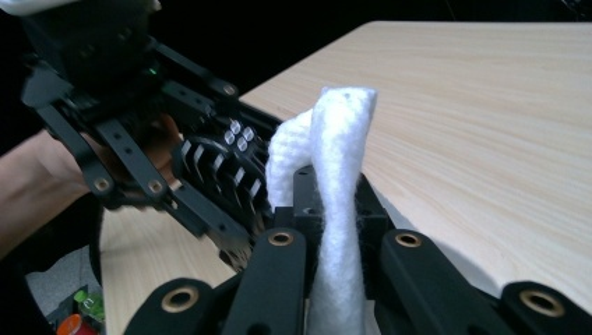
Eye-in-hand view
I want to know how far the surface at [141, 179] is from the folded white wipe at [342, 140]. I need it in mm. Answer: 97 mm
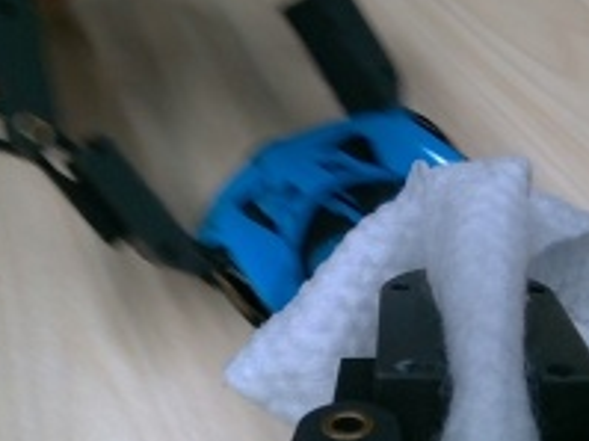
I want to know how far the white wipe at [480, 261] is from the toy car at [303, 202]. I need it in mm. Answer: 74 mm
